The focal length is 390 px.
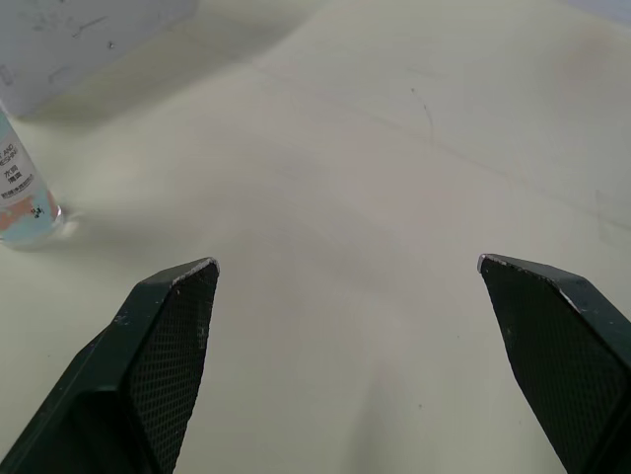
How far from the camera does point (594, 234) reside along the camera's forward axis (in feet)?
0.84

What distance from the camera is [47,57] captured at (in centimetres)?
23.9

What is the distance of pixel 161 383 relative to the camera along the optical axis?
65 mm

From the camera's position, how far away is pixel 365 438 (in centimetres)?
15.5

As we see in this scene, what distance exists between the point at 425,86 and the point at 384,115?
6.2cm

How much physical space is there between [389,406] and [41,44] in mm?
281

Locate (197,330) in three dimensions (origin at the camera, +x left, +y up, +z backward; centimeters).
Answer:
(2.6, -2.1, -8.3)

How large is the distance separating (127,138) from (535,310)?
0.24 meters

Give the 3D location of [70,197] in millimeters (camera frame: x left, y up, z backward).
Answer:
(133, 19, -206)

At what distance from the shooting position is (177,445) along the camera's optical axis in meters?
0.07

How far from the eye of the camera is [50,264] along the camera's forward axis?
183 mm

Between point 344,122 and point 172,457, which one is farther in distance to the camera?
point 344,122

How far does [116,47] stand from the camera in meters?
0.28

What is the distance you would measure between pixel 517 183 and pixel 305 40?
0.702 ft

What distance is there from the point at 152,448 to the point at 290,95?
26.9 centimetres

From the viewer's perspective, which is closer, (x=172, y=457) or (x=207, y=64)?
(x=172, y=457)

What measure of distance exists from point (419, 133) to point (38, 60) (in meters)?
0.26

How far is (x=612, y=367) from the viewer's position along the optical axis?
5.8cm

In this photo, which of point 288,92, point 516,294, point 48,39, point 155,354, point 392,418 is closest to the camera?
point 155,354

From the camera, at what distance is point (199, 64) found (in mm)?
297

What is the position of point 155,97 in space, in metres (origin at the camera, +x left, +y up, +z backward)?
(0.113, 0.094, -0.267)

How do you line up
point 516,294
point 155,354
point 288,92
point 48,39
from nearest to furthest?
point 155,354, point 516,294, point 48,39, point 288,92

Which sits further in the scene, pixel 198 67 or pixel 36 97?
pixel 198 67
